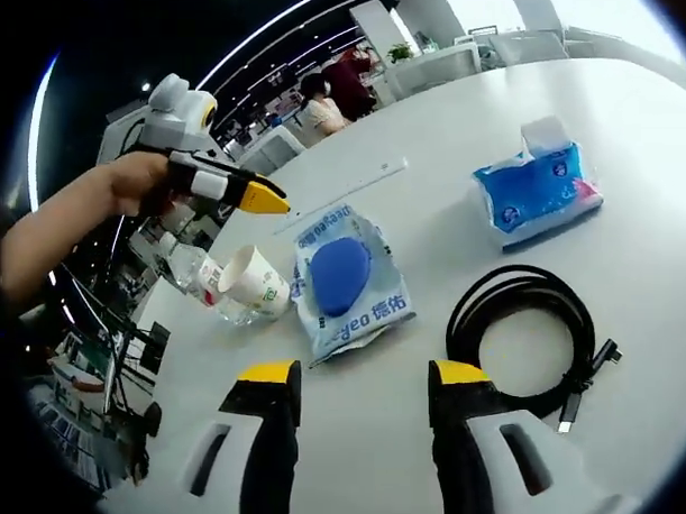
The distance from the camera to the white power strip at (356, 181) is 0.45 meters.
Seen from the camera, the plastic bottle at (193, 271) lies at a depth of 0.28 meters.
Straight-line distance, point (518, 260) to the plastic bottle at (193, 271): 0.38 meters.
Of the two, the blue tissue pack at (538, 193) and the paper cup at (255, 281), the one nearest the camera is the blue tissue pack.
